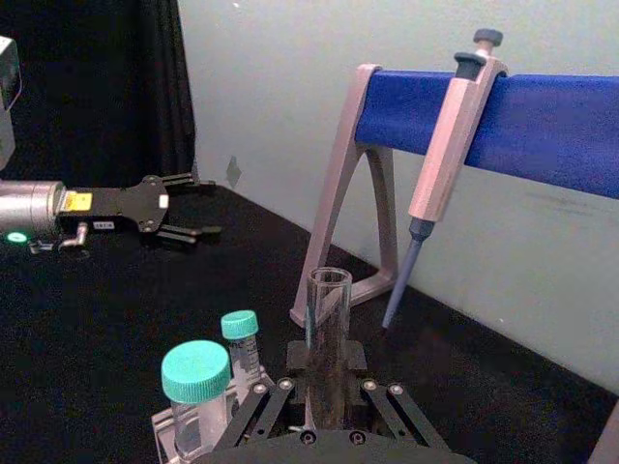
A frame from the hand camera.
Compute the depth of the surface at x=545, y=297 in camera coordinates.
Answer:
38.5 cm
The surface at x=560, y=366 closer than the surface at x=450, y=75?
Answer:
no
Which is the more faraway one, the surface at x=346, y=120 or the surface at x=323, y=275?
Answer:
the surface at x=346, y=120
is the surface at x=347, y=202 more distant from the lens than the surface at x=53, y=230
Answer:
yes
